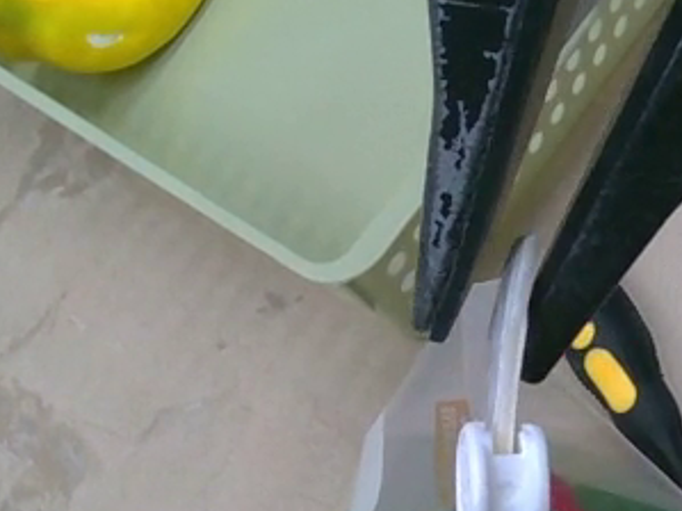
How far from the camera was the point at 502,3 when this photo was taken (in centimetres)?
9.3

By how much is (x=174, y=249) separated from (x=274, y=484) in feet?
0.393

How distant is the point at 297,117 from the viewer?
45.0 cm

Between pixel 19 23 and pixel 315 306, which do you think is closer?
pixel 315 306

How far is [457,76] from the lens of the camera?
10.1 cm

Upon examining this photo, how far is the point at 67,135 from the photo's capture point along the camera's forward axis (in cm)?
50.3

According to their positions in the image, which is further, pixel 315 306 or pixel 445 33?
pixel 315 306

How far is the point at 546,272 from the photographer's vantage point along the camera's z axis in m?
0.112

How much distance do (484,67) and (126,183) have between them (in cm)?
39.4

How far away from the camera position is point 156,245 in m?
0.456

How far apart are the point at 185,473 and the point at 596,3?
239mm

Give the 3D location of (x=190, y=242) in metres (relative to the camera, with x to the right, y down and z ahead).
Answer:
(-0.061, -0.004, 0.449)

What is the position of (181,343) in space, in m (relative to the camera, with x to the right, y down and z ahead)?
(-0.063, 0.037, 0.430)

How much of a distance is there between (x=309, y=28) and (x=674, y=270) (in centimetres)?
20.5

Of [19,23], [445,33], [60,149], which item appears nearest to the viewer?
[445,33]

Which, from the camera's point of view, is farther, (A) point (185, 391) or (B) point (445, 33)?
(A) point (185, 391)

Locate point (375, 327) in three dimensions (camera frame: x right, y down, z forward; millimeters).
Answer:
(15, 29, 397)

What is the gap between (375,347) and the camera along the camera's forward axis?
1.290 ft

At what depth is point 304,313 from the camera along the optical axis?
1.353 ft

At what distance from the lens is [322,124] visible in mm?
443

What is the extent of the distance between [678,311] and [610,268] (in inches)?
10.24

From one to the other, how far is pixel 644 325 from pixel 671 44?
0.265 m

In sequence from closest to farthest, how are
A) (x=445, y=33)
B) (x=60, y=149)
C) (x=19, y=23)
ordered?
(x=445, y=33)
(x=19, y=23)
(x=60, y=149)
